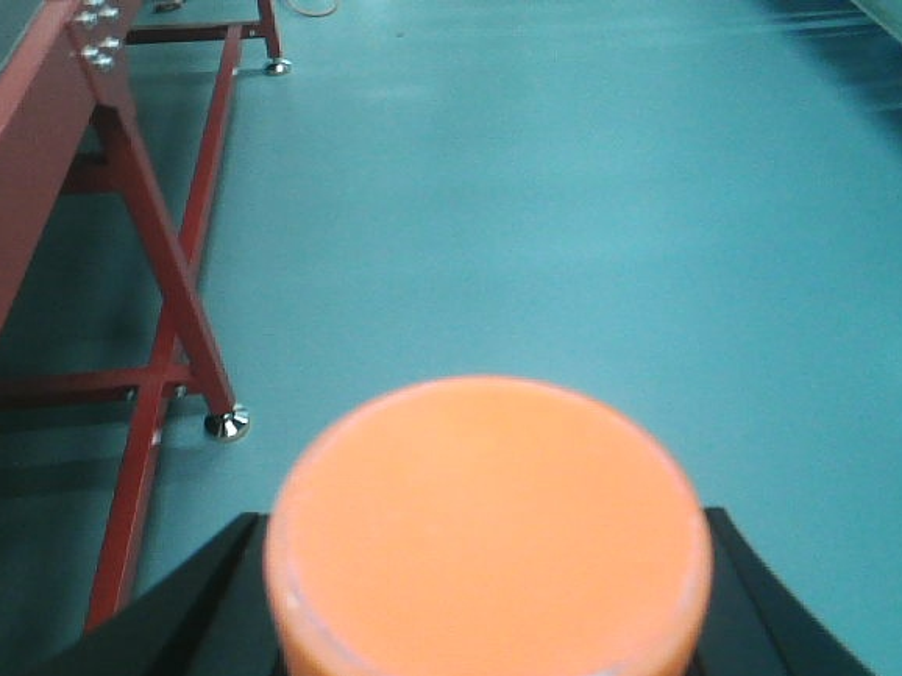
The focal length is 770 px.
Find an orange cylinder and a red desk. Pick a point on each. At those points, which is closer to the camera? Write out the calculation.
Orange cylinder: at (487, 547), depth: about 8.6 cm
Red desk: at (159, 266), depth: about 114.7 cm
Compare the depths: 8.6 < 114.7
Closer: orange cylinder
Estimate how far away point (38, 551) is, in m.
1.231
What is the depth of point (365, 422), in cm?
9.8
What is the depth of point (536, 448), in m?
0.096
